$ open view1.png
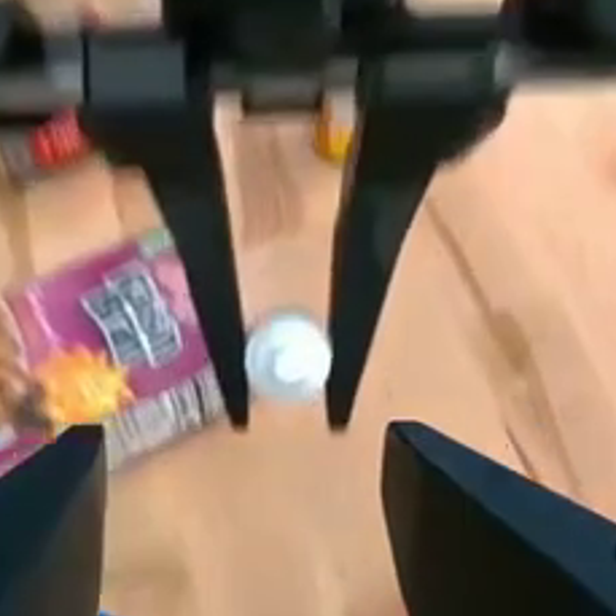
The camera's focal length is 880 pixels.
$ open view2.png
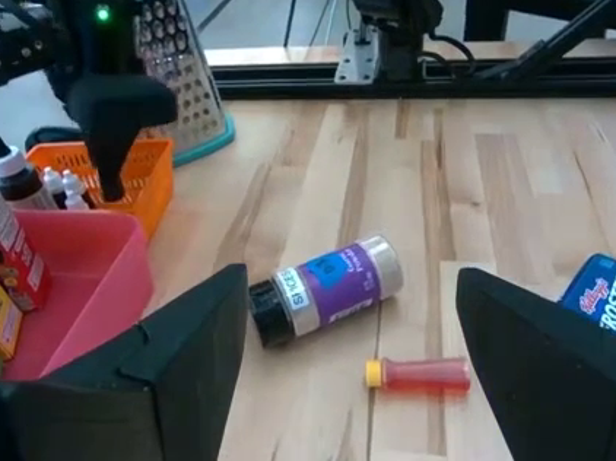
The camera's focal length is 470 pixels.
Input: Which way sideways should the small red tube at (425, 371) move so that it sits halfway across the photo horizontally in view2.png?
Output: left
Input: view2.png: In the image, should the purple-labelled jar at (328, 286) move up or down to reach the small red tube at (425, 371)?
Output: down
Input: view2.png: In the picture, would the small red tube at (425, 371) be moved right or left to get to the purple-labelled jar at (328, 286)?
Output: left
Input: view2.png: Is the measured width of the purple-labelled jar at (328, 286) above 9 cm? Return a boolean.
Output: false
